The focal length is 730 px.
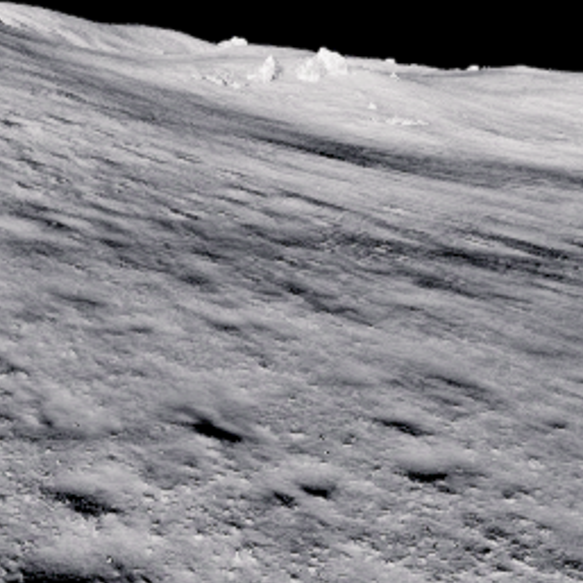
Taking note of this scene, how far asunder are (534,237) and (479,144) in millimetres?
38180

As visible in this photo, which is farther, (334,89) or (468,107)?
(468,107)

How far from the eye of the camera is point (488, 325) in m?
13.5

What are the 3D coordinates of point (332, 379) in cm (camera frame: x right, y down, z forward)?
(52, 115, 1002)

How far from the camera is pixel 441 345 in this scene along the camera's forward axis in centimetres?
1207

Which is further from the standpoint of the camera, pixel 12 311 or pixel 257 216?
pixel 257 216

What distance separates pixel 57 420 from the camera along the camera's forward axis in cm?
774

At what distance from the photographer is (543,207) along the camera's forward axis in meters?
30.7

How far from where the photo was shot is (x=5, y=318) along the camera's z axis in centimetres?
993

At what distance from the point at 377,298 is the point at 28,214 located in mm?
7467

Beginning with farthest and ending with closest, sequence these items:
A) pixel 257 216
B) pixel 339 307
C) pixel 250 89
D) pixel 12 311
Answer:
pixel 250 89
pixel 257 216
pixel 339 307
pixel 12 311

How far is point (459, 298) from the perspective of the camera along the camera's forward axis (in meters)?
14.9

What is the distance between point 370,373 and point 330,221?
31.8ft

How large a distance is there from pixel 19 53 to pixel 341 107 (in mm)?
26771

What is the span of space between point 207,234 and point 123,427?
28.3 feet

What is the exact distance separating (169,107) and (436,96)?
1554 inches

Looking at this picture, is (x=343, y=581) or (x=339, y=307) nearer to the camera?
(x=343, y=581)

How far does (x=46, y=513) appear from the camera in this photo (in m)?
6.31

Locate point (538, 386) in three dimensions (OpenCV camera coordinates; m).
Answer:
(3.60, 1.35, 11.16)

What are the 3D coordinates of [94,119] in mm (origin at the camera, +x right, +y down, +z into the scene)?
(-8196, -7192, 28962)

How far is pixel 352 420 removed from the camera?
29.6 feet

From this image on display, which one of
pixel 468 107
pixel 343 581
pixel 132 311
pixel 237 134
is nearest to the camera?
pixel 343 581

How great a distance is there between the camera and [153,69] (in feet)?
204
